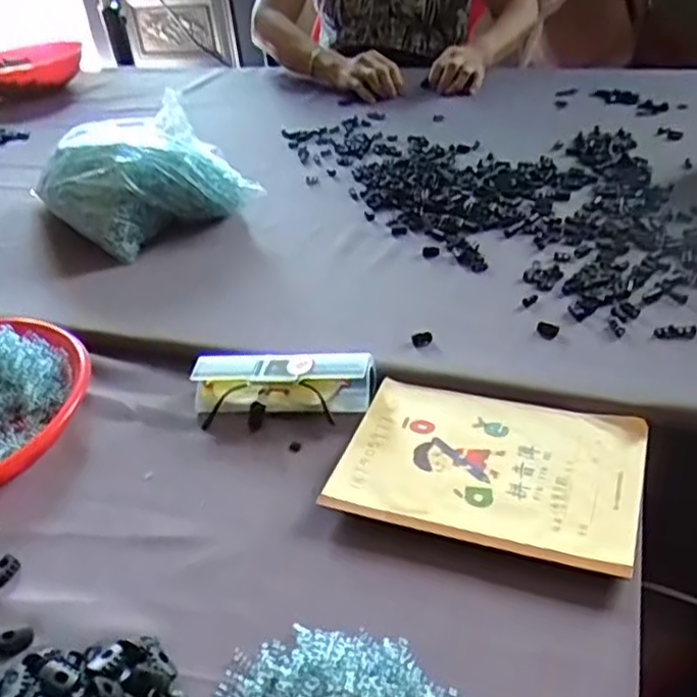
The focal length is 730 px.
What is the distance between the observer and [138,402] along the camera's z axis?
656 mm

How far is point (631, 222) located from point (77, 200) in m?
0.63

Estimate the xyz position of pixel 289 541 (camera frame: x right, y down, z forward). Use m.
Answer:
(-0.042, 0.136, 0.519)

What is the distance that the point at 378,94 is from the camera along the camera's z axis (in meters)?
1.28

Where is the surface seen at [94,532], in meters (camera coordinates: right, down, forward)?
(-0.187, 0.135, 0.540)

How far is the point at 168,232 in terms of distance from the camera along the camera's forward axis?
882 millimetres

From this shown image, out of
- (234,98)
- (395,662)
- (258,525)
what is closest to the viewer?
(395,662)

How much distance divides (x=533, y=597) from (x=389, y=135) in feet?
2.70

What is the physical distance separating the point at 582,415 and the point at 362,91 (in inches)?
34.98

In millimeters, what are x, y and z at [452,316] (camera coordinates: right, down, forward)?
(100, -30, 703)

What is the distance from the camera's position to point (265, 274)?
81.6cm

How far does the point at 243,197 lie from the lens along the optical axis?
2.899 ft

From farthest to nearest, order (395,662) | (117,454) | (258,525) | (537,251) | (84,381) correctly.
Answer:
(537,251)
(84,381)
(117,454)
(258,525)
(395,662)

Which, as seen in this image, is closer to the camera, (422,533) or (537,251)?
(422,533)

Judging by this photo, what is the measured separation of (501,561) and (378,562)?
0.08 metres

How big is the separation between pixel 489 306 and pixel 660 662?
39.3 centimetres

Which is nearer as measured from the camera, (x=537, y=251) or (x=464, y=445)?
(x=464, y=445)

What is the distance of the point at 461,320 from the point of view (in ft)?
2.29

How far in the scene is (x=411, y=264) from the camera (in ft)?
2.56

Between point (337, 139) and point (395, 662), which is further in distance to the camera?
point (337, 139)

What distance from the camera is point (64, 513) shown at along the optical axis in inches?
21.99

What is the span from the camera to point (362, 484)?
1.751 feet

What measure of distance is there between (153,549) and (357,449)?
16.5cm
